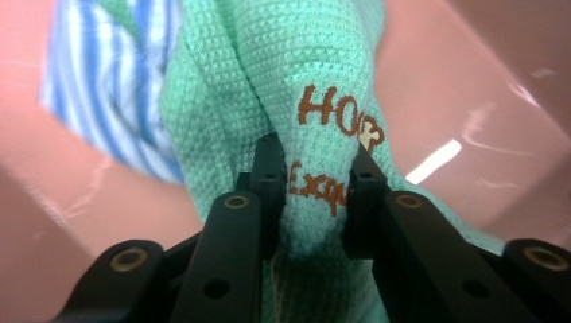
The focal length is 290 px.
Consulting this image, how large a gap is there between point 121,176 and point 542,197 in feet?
0.556

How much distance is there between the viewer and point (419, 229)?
0.210ft

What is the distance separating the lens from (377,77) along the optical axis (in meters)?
0.111

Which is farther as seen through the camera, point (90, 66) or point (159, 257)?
point (90, 66)

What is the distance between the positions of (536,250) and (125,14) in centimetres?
12.9

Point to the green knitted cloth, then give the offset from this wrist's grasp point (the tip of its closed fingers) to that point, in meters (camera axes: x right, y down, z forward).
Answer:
(317, 115), offset (-0.002, -0.014, -0.034)

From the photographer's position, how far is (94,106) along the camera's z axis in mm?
100

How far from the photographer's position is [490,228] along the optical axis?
116 mm

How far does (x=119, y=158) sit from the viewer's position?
0.111 m

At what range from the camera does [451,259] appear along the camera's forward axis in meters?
0.056

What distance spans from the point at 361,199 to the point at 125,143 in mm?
82

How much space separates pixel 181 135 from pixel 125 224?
62 mm

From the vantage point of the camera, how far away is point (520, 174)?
0.367 feet

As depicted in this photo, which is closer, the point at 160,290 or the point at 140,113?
the point at 160,290

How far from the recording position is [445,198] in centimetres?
11.5

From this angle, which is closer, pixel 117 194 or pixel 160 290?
pixel 160 290

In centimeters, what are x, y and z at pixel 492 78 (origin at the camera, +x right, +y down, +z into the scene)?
(7.7, -3.1, 10.8)

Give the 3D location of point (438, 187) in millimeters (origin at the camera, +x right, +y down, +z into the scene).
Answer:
(60, 10, 115)
